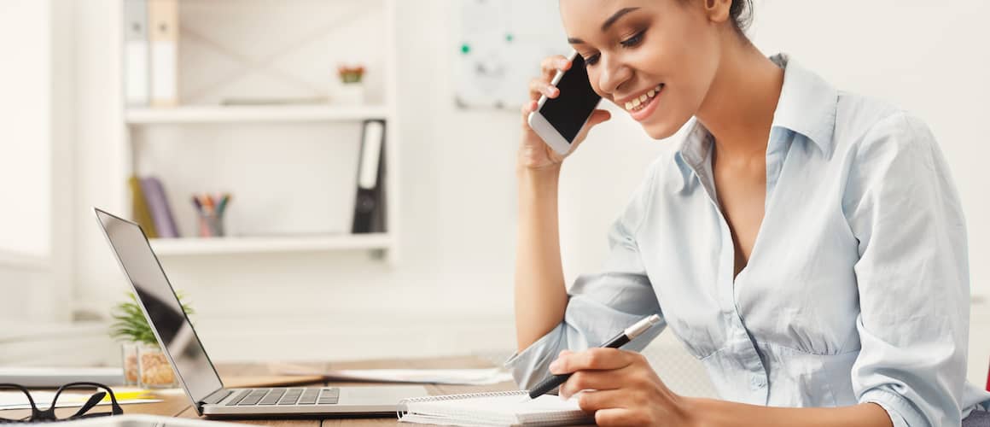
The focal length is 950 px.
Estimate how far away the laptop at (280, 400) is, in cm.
97.3
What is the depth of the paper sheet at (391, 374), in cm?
137.2
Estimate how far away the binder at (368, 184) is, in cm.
258.0
